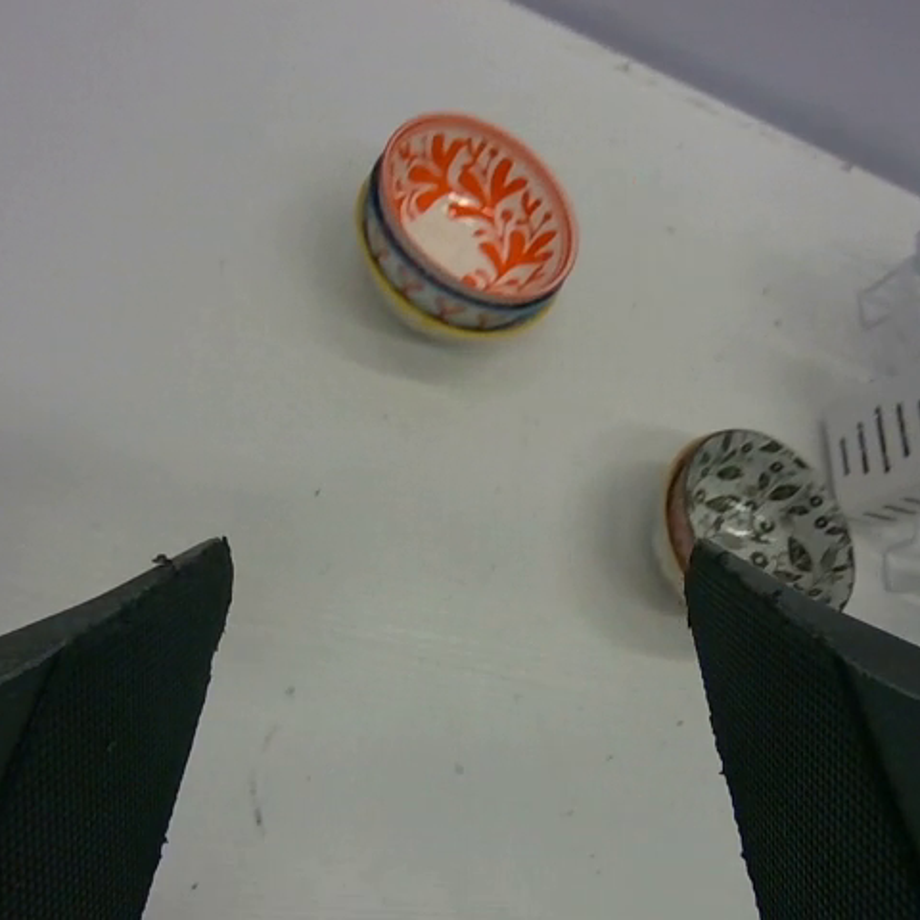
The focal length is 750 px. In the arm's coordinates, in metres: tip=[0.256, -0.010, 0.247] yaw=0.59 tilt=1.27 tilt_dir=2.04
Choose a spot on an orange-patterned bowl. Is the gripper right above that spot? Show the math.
Orange-patterned bowl: pixel (476, 209)
Going straight down, the gripper lands at: (286, 705)
Offset right in the picture ≈ 0.072 m
Offset up in the picture ≈ 0.275 m
Picture right, in the arm's axes = (cos(yaw), sin(yaw)) = (cos(0.59), sin(0.59)) = (0.831, 0.556)
Picture up, in the arm's axes = (-sin(yaw), cos(yaw)) = (-0.556, 0.831)
Move = offset right * picture right + offset up * picture up = 0.072 * (0.831, 0.556) + 0.275 * (-0.556, 0.831) = (-0.093, 0.269) m
New position = tip + move = (0.256, -0.010) + (-0.093, 0.269) = (0.163, 0.259) m
Distance to move = sqrt((-0.093)^2 + 0.269^2) = 0.285 m
Lined up (within 0.02 m)? 0.285 >= 0.02, so no
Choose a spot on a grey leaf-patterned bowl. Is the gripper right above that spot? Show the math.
Grey leaf-patterned bowl: pixel (744, 493)
Going straight down, the gripper lands at: (286, 705)
Offset right in the picture ≈ 0.257 m
Offset up in the picture ≈ 0.131 m
Picture right, in the arm's axes = (cos(yaw), sin(yaw)) = (cos(0.59), sin(0.59)) = (0.831, 0.556)
Picture up, in the arm's axes = (-sin(yaw), cos(yaw)) = (-0.556, 0.831)
Move = offset right * picture right + offset up * picture up = 0.257 * (0.831, 0.556) + 0.131 * (-0.556, 0.831) = (0.141, 0.252) m
New position = tip + move = (0.256, -0.010) + (0.141, 0.252) = (0.397, 0.242) m
Distance to move = sqrt(0.141^2 + 0.252^2) = 0.289 m
Lined up (within 0.02 m)? 0.289 >= 0.02, so no
